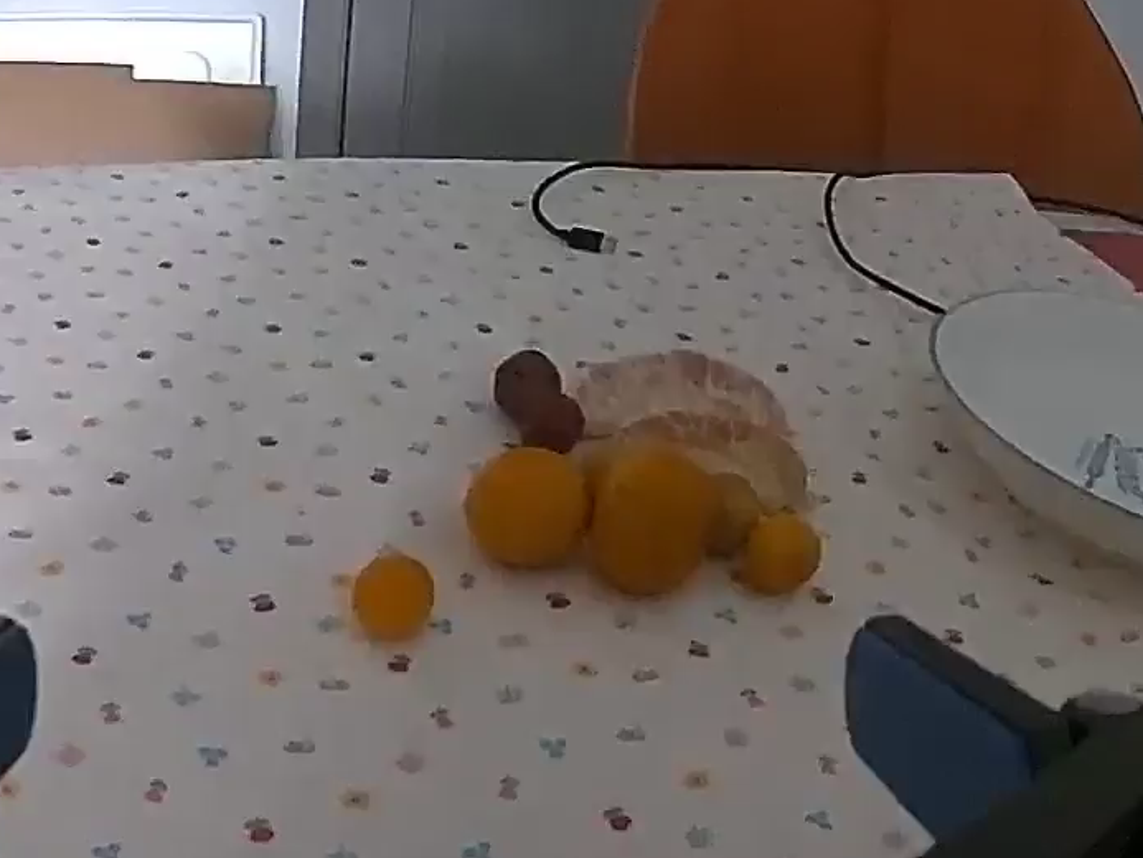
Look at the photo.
From where the picture was taken, the white bowl located at (1133, 428) is about 48.5 centimetres away.
For the small orange fruit located at (528, 502), the width is 3.8 centimetres.
From the lens, the dotted cloth located at (134, 413) is about 44.3 centimetres away.
The photo places the small orange fruit located at (528, 502) at a depth of 37.3 centimetres.
